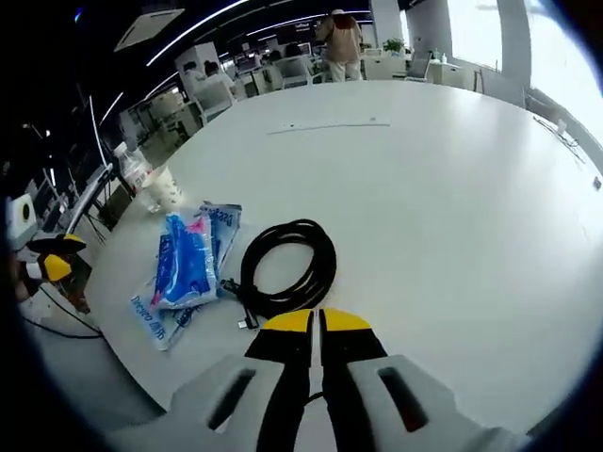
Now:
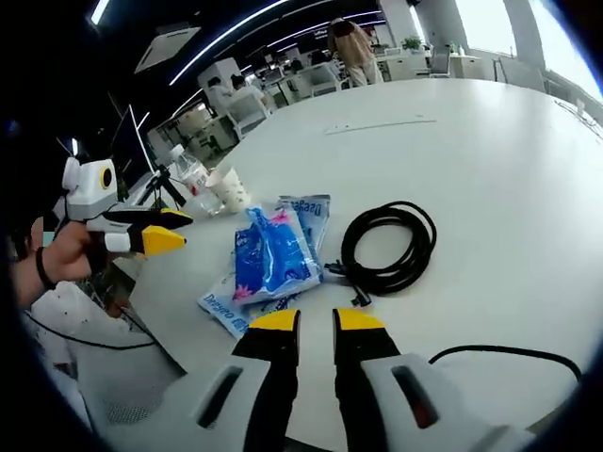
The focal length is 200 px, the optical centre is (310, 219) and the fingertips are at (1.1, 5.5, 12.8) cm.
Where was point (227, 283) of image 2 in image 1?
[149, 287]
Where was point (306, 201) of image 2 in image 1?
[221, 209]
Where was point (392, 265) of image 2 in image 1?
[286, 290]
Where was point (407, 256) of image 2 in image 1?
[304, 281]
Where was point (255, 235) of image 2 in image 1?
[174, 242]
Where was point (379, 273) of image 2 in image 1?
[272, 298]
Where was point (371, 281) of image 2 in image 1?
[265, 304]
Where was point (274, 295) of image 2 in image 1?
[174, 306]
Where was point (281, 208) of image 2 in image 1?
[199, 215]
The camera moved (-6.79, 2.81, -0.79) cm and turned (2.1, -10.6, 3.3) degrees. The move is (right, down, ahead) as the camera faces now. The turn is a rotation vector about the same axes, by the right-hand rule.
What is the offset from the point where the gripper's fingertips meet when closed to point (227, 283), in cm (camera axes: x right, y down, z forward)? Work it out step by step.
In image 1: (149, 287)
Lens distortion: too large to triangulate
Depth ~ 24.5 cm
Right of the camera ~ -11.3 cm
Down from the camera ~ 8.7 cm
From the fingertips = (right, down, depth) - fingertips = (-11.3, 8.7, 24.5) - (1.1, 5.5, 12.8) = (-12.4, 3.2, 11.7) cm
Between the fingers? no
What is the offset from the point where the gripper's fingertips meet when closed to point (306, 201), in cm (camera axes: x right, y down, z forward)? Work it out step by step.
In image 1: (221, 209)
Lens distortion: too large to triangulate
Depth ~ 27.9 cm
Right of the camera ~ -0.6 cm
Down from the camera ~ -2.7 cm
From the fingertips = (right, down, depth) - fingertips = (-0.6, -2.7, 27.9) - (1.1, 5.5, 12.8) = (-1.7, -8.2, 15.1) cm
Between the fingers? no
